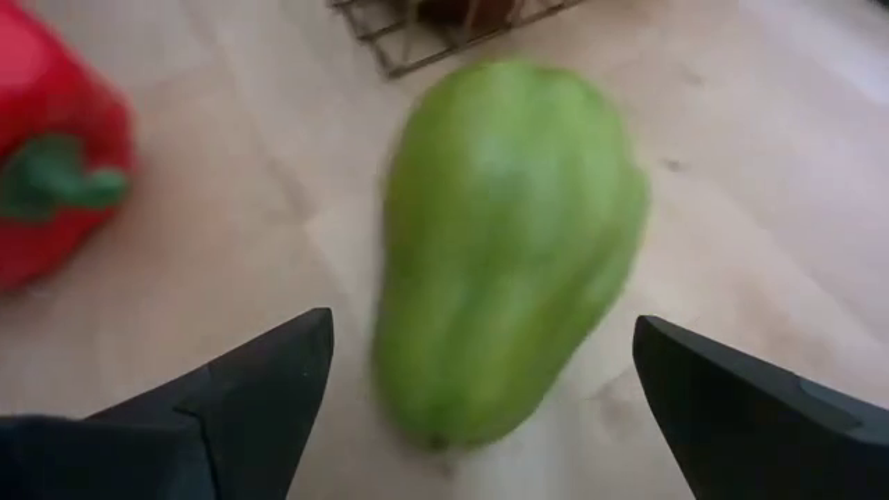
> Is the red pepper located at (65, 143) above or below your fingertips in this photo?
In the photo, the red pepper located at (65, 143) is above the fingertips.
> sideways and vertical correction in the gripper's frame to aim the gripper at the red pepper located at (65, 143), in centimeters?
It's 11 centimeters left and 4 centimeters up.
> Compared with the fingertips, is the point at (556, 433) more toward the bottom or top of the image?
The point at (556, 433) is nearer the bottom of the image than the fingertips.
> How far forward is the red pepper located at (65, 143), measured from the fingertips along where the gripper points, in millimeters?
Estimated 28 millimeters.
